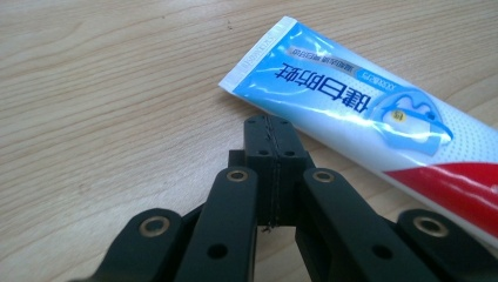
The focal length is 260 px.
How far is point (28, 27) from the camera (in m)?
0.128
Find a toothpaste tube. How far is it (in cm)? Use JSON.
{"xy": [421, 143], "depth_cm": 9.4}
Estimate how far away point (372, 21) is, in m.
0.149
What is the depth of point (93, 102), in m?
0.118
